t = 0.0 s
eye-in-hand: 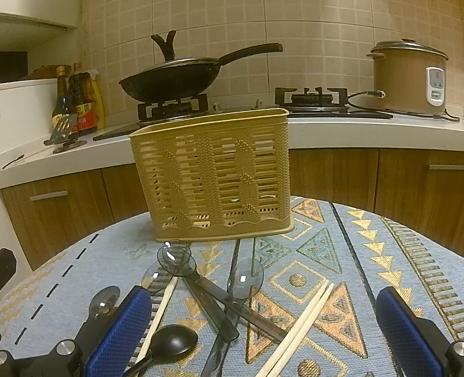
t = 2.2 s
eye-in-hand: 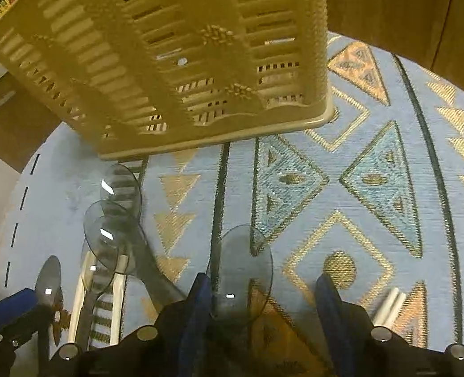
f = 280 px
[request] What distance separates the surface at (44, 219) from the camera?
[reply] 20.9 cm
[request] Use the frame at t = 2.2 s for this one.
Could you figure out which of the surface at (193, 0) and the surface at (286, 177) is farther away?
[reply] The surface at (286, 177)
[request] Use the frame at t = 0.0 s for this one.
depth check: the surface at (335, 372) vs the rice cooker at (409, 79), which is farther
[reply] The rice cooker at (409, 79)
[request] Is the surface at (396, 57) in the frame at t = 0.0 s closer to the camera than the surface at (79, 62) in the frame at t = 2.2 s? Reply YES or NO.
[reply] NO
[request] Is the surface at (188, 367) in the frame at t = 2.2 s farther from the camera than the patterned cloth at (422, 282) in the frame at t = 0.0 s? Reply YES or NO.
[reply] NO
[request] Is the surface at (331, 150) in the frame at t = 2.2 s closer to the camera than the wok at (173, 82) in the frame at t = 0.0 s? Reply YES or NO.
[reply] YES
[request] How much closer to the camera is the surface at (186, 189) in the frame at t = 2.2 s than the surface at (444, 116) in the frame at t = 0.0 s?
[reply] 51.5 cm
